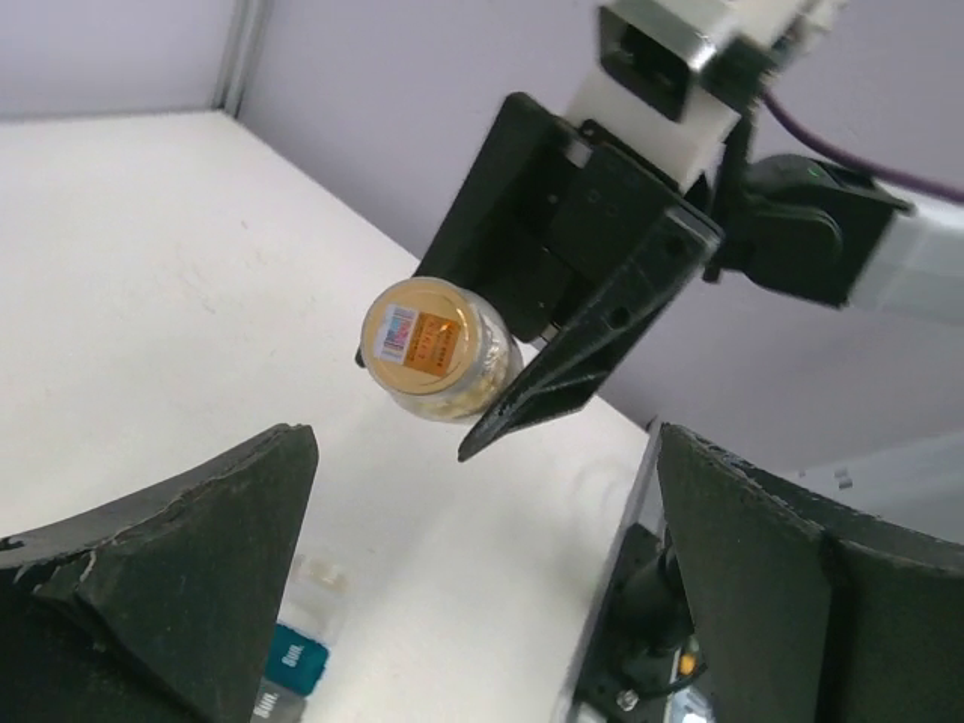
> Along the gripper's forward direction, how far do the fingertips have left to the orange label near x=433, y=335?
0.044 m.
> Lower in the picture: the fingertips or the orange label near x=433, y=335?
The fingertips.
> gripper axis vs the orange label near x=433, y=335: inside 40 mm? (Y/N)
Y.
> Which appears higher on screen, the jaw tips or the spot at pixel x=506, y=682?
The jaw tips.
